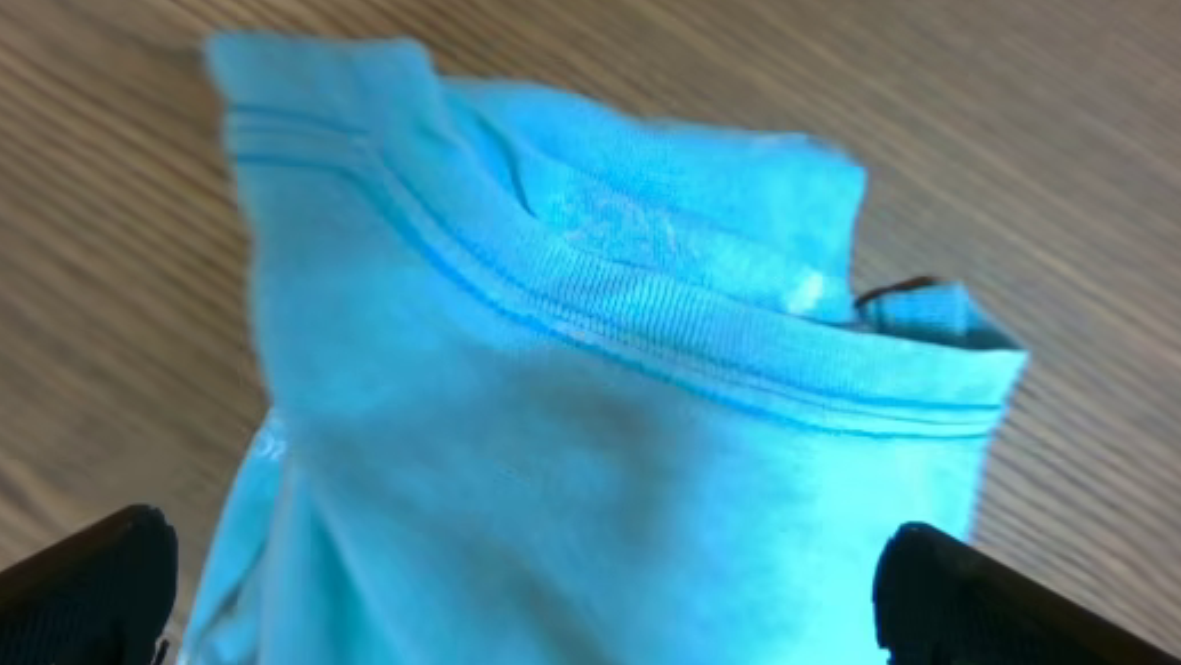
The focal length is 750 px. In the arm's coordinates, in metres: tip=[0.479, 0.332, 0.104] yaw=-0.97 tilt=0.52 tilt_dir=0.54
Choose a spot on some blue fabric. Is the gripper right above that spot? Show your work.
Blue fabric: at (604, 446)
Where the gripper would land: (514, 446)
Gap right in the picture ≈ 0.022 m
Gap up in the picture ≈ 0.001 m
Picture right, in the arm's axes = (cos(yaw), sin(yaw)) = (cos(-0.97), sin(-0.97)) = (0.565, -0.825)
Picture up, in the arm's axes = (-sin(yaw), cos(yaw)) = (0.825, 0.565)
Move = gap right × picture right + gap up × picture up = 0.022 × (0.565, -0.825) + 0.001 × (0.825, 0.565) = (0.013, -0.018) m
Goal = tip + move = (0.479, 0.332) + (0.013, -0.018) = (0.492, 0.314) m
Distance to move = √(0.013² + (-0.018)²) = 0.022 m
Lined up (within 0.02 m)? 0.022 ≥ 0.02, so no
